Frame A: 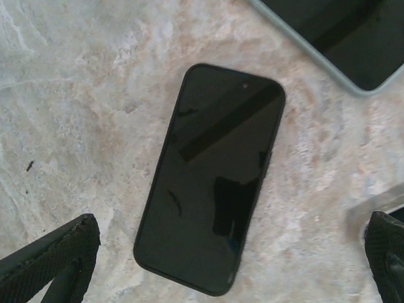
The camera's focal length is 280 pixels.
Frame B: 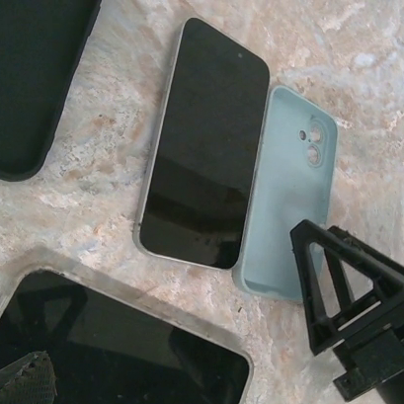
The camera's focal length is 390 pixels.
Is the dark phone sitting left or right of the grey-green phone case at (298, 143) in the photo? Left
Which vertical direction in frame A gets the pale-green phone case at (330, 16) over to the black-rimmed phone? Down
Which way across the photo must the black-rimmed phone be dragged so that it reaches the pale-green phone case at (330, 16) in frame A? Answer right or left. Right
